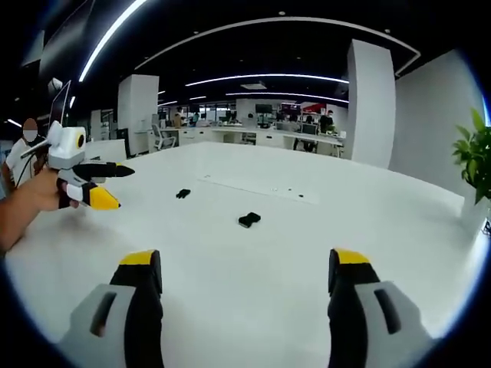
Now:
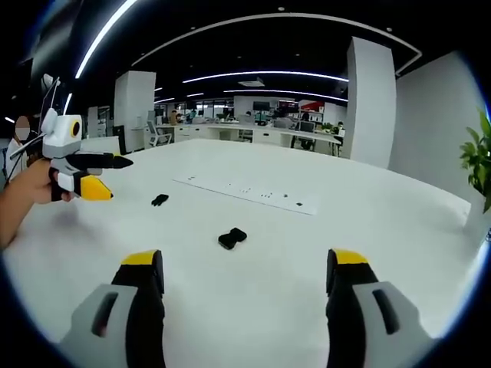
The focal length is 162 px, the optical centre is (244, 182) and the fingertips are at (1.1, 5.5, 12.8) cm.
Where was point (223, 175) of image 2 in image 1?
[234, 175]
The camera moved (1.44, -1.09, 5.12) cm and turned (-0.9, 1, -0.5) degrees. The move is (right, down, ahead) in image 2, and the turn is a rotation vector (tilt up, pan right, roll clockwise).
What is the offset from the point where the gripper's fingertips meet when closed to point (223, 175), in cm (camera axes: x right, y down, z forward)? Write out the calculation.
In image 1: (234, 175)
Lens distortion: small
With the camera's turn undone = (234, 175) rotated by (0.9, -1, 0.5) degrees = (231, 172)
Parallax in x = 231 − 223 = 8 px, too small to triangulate
Estimated depth ≈ 36.3 cm
Right of the camera = (x − centre x) × depth / focal length = (223 − 244) × 36.3 / 162 = -4.7 cm
Down from the camera = (y − centre y) × depth / focal length = (175 − 182) × 36.3 / 162 = -1.6 cm
From the fingertips = (right, down, depth) − fingertips = (-4.7, -1.6, 36.3) − (1.1, 5.5, 12.8) = (-5.8, -7.1, 23.5) cm
Would closing now pinch that exact spot? no
